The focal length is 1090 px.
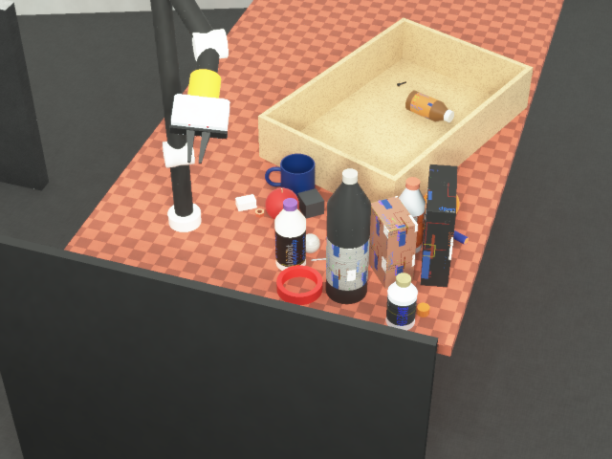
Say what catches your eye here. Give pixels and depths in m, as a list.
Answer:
- ball [312,243]: 2.381 m
- bottle [290,236]: 2.296 m

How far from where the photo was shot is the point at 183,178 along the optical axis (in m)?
2.381

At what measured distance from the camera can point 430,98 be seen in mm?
2771

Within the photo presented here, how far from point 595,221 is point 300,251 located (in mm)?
1661

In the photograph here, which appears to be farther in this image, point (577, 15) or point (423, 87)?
point (577, 15)

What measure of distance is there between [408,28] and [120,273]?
131.5cm

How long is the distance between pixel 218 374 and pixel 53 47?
2.821 meters

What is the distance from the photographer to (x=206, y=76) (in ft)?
6.791

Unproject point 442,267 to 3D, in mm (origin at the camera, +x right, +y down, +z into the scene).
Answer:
(285, 79, 2289)

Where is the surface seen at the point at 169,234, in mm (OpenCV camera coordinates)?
(-306, 12, 2458)

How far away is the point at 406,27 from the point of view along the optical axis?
2.949m

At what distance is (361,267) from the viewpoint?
2.233 meters

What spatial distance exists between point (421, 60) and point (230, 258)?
3.008 feet

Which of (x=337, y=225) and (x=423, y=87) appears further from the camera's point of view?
(x=423, y=87)

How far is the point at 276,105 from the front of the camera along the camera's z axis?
2636 millimetres

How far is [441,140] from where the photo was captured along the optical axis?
2528mm

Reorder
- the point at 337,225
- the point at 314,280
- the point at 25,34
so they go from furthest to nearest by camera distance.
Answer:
the point at 25,34 → the point at 314,280 → the point at 337,225

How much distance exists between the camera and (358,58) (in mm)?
2833
